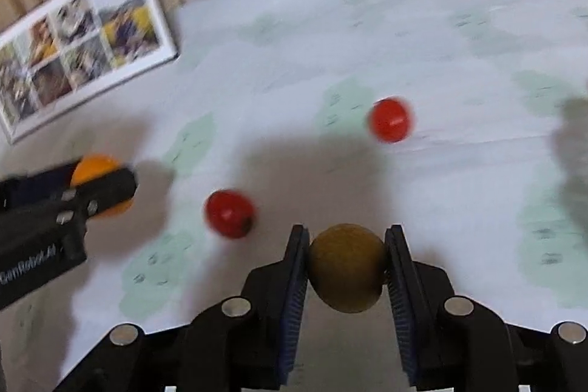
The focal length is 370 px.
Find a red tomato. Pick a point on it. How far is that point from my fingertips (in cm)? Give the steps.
Where the fingertips would meet: at (346, 247), depth ≈ 12.9 cm
Red tomato: at (231, 216), depth ≈ 18.5 cm
Ahead = object depth - fingertip depth = 18.5 - 12.9 = 5.6 cm
Right of the fingertips ≈ -5.9 cm
Down from the fingertips ≈ 0.1 cm
Straight-line distance = √(ahead² + right² + down²) = √(5.6² + (-5.9)² + 0.1²) = 8.1 cm
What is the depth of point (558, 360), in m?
0.056
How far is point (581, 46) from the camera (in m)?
0.269
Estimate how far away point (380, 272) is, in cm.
10.8
